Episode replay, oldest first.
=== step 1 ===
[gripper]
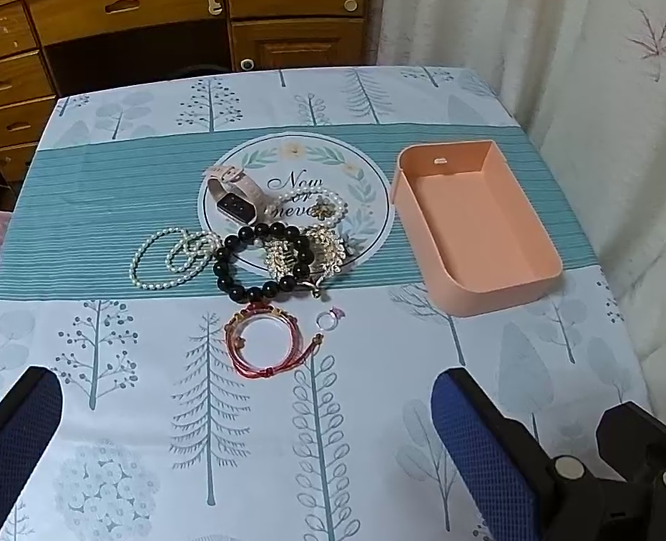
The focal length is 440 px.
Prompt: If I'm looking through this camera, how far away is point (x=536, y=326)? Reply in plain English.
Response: Point (x=536, y=326) appears at a camera distance of 40 centimeters.

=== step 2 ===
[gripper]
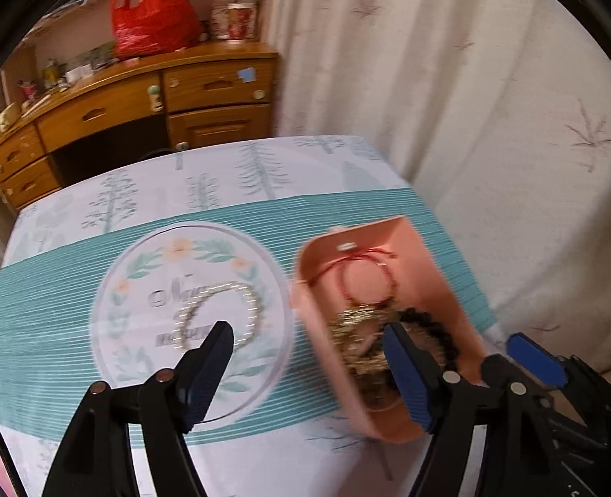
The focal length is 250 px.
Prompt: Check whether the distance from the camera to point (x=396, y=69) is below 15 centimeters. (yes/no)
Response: No

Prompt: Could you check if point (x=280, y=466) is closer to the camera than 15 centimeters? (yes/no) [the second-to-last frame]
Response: No

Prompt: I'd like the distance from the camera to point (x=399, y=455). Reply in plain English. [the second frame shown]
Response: Point (x=399, y=455) is at a depth of 15 centimeters.

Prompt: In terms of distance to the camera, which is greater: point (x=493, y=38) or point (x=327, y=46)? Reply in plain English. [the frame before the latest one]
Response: Out of point (x=493, y=38) and point (x=327, y=46), the one further from the camera is point (x=327, y=46).

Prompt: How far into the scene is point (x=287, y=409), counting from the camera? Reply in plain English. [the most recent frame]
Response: Relative to the camera, point (x=287, y=409) sits at a depth of 17 centimeters.

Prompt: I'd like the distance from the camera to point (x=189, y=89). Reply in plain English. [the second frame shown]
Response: Point (x=189, y=89) lies at roughly 58 centimeters from the camera.

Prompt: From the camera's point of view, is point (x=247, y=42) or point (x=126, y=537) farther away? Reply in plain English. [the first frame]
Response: Between point (x=126, y=537) and point (x=247, y=42), the greater distance from the camera belongs to point (x=247, y=42).

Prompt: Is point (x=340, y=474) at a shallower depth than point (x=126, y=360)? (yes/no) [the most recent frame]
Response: Yes

